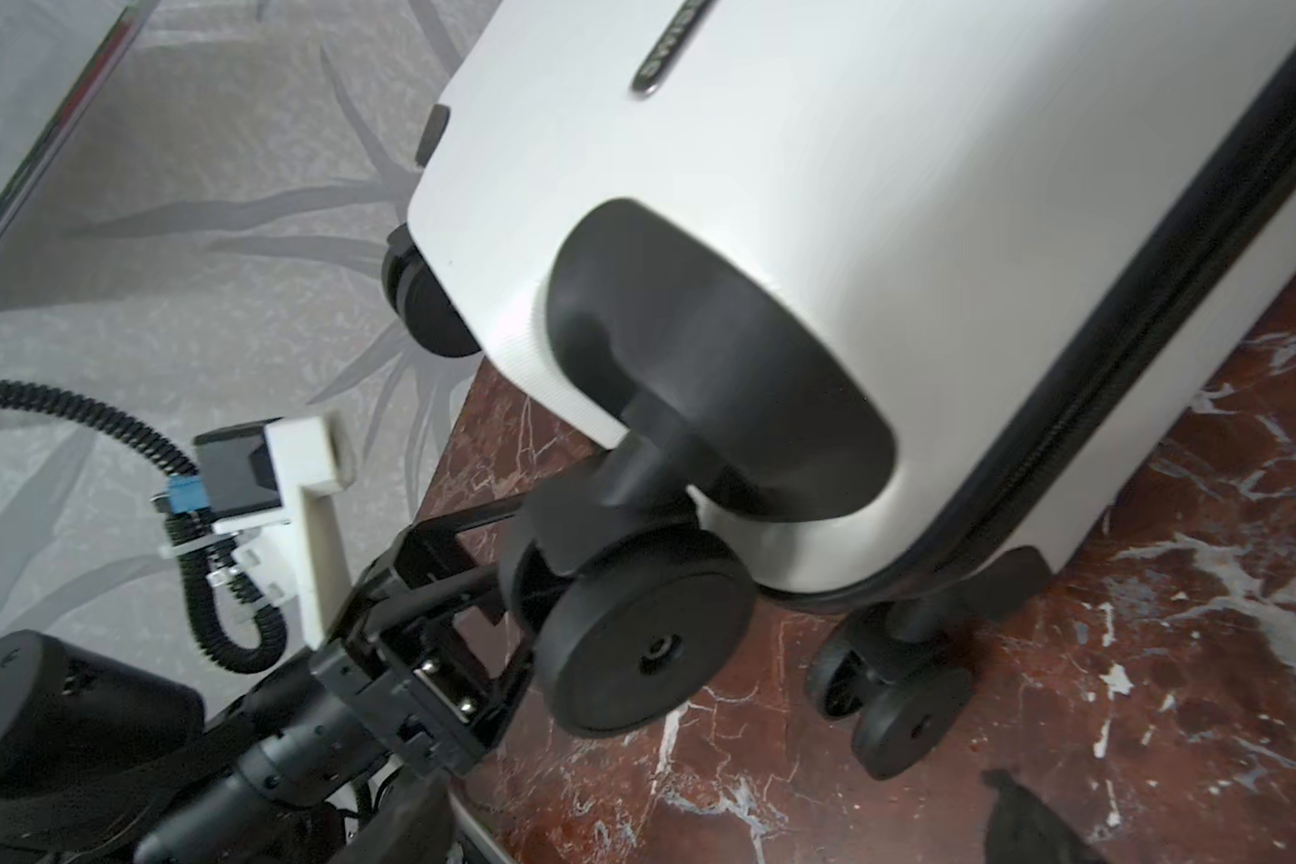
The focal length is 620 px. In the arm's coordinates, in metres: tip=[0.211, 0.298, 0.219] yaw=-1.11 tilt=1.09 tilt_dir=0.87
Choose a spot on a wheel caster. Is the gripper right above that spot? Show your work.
Wheel caster: pixel (649, 621)
Going straight down, the gripper lands at: (1027, 805)
Error right in the image ≈ -0.029 m
Error up in the image ≈ 0.036 m
Image right, in the arm's axes = (cos(yaw), sin(yaw)) = (cos(-1.11), sin(-1.11)) = (0.445, -0.896)
Image up, in the arm's axes = (-sin(yaw), cos(yaw)) = (0.896, 0.445)
Move = error right · image right + error up · image up = -0.029 · (0.445, -0.896) + 0.036 · (0.896, 0.445) = (0.019, 0.042) m
New position = tip + move = (0.211, 0.298) + (0.019, 0.042) = (0.230, 0.340) m
Distance to move = √(0.019² + 0.042²) = 0.046 m
Lined up (within 0.02 m)? 0.046 ≥ 0.02, so no
